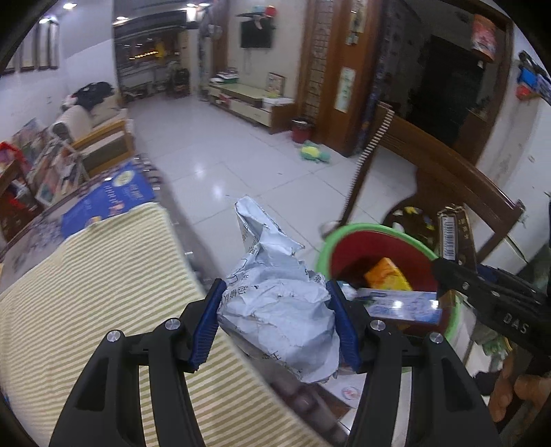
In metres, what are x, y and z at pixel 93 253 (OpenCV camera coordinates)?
(-0.348, 0.041, 0.293)

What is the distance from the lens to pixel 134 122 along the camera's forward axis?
2682 millimetres

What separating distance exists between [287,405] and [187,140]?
8.418ft

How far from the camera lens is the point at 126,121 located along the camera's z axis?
130.2cm

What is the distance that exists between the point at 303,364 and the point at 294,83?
107.00 inches

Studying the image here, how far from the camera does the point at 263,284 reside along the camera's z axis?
0.088 m

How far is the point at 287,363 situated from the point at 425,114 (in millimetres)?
3813

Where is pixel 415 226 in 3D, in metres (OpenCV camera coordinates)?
(0.342, -0.014, 0.438)

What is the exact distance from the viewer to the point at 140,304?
0.255m

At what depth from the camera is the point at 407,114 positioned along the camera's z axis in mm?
2510

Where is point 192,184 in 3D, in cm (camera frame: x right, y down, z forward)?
(-68.3, -39.5, 162.5)

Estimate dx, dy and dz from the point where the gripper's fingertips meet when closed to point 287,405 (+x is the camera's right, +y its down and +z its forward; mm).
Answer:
(15, 170, 58)

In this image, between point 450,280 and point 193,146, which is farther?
point 193,146

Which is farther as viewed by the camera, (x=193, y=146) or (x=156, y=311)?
(x=193, y=146)

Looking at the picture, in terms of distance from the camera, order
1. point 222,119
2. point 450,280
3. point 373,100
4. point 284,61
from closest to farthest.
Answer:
point 450,280 < point 373,100 < point 284,61 < point 222,119

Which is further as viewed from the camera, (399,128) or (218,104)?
(218,104)

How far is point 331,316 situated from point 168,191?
470mm

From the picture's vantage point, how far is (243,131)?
2354mm

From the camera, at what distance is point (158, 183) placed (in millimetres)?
444

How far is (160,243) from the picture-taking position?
12.83 inches

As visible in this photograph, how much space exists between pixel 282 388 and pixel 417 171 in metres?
0.487

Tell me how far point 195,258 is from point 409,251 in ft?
1.228

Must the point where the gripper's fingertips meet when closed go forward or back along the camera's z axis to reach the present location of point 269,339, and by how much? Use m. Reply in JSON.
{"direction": "back", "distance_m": 0.058}

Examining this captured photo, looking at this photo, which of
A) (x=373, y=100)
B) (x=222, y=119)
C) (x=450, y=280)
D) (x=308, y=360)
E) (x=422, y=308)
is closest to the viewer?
(x=308, y=360)

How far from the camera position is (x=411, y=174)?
209.8cm

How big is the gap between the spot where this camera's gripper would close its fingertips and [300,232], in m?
1.249

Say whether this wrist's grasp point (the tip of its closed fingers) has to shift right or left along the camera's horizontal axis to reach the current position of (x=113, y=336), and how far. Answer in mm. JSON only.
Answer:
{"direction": "left", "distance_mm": 62}
